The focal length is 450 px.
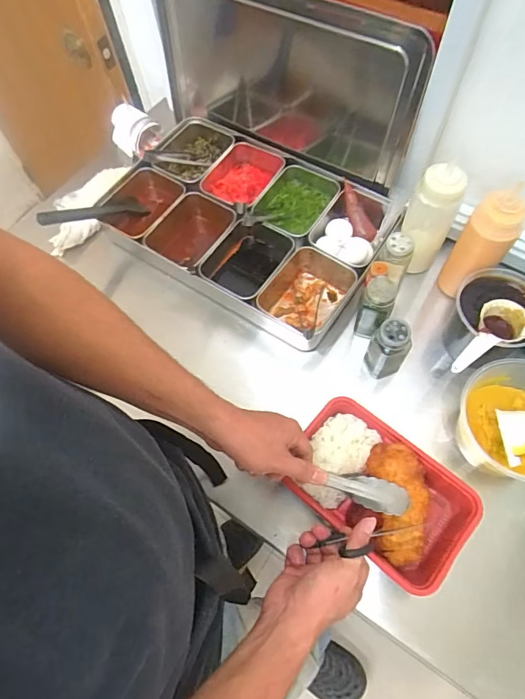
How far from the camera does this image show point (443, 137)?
0.65 m

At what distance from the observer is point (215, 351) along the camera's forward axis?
0.70 metres

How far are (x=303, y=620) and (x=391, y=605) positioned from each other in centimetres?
17.2

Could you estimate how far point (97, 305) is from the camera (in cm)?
38.2

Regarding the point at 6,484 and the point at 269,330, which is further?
the point at 269,330

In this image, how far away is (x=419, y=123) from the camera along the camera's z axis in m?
0.65

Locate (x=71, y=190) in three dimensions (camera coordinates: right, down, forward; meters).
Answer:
(-0.341, -0.285, 0.801)

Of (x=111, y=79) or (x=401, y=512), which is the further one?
(x=111, y=79)

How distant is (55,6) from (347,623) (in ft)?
4.97

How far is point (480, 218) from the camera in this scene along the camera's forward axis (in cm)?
55.5

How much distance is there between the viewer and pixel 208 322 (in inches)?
27.60

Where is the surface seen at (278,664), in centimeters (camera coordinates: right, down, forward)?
(1.3, 25.6, 36.4)

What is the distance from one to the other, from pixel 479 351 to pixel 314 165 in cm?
39.0

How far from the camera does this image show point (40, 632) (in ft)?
0.66

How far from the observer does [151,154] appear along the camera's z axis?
2.454 feet

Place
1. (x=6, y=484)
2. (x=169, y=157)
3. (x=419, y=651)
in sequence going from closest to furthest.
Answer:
(x=6, y=484) → (x=419, y=651) → (x=169, y=157)

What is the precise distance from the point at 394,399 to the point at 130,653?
54.3 cm

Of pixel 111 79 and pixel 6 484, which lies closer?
pixel 6 484

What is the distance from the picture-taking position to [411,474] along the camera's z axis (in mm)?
520

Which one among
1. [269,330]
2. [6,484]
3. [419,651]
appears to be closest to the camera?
[6,484]

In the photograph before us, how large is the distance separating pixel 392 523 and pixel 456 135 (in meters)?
0.54

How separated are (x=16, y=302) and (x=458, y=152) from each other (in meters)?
0.62

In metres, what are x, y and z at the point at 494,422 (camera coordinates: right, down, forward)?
(0.289, 0.091, 0.558)
